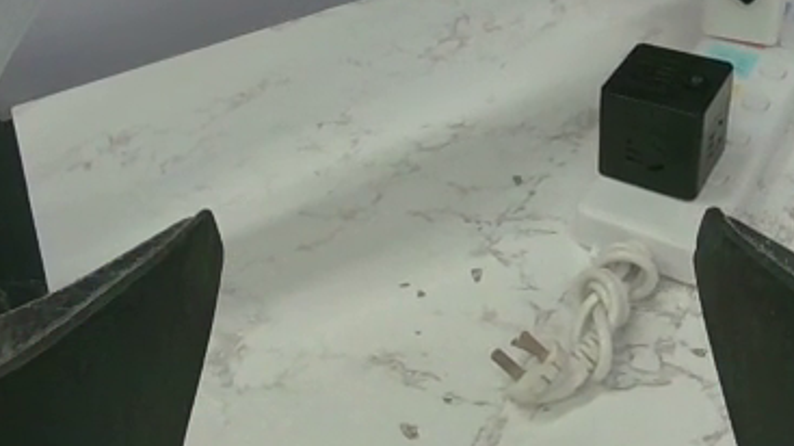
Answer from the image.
Input: Report fingertip-to-white power strip range. Spell it out.
Output: Thirteen inches.
